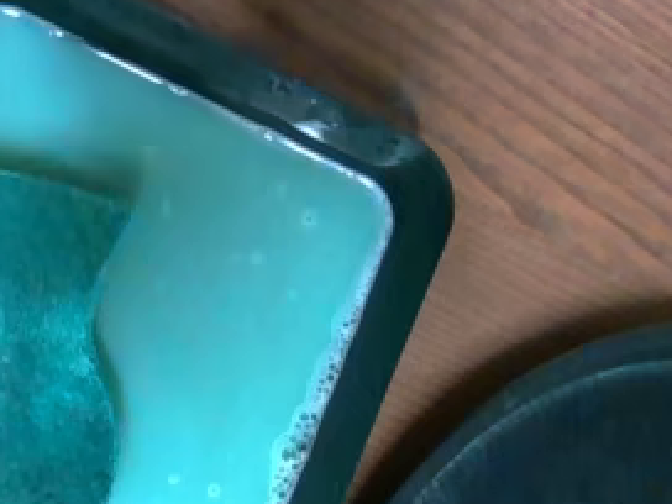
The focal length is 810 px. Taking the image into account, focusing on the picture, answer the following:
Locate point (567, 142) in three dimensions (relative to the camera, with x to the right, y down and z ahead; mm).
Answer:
(92, -44, 345)

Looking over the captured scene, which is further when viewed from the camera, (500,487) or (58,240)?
(500,487)

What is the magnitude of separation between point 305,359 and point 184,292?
0.166 feet

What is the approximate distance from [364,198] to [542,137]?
85mm

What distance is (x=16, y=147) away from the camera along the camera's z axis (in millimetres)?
268

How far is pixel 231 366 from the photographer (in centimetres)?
28.4

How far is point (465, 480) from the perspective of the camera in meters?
0.299

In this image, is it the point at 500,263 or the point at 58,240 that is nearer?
the point at 58,240

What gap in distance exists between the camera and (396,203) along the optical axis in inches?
11.99

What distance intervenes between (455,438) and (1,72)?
0.207 meters

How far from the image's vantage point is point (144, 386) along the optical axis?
273 millimetres

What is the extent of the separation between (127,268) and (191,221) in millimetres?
28

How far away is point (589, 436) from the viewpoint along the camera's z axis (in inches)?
12.73

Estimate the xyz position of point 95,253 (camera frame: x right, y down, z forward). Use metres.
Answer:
(-0.078, 0.000, 0.251)

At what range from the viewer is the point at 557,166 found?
34.2 cm

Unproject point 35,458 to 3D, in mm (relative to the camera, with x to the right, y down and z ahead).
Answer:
(-96, 65, 242)

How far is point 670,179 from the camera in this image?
35.9cm

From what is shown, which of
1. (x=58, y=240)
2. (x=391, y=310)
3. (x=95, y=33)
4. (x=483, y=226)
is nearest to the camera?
(x=58, y=240)

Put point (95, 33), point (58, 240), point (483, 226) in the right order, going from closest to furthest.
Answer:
1. point (58, 240)
2. point (95, 33)
3. point (483, 226)

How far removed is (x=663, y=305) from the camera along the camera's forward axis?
351 mm

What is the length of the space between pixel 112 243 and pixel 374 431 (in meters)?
0.122

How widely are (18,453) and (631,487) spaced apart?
23.8cm

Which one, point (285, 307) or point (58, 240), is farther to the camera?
point (285, 307)
